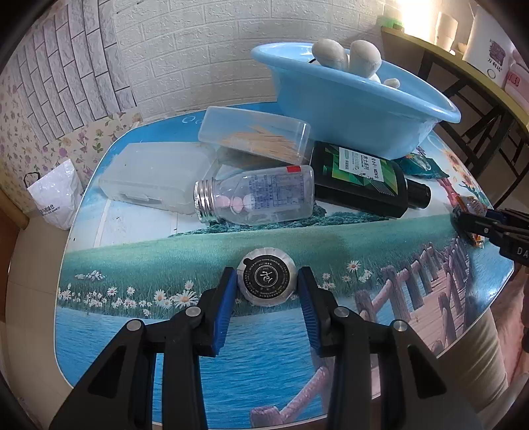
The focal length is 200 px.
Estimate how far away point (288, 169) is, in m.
0.13
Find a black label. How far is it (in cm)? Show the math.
Pixel: (267, 277)
Opposite edges: (244, 281), (288, 272)
Size in the image = √((288 - 244)² + (281 - 272)²) = 45 px
Real size ≈ 2.8 cm
Distance from the camera = focal length × real size / size in the image = 200 × 2.8 / 45 = 12.4 cm
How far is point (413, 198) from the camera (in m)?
0.15
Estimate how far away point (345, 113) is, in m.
0.14
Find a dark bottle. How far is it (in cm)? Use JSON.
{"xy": [349, 178], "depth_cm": 14.9}
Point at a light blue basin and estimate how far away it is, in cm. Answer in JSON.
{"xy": [349, 111], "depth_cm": 13.9}
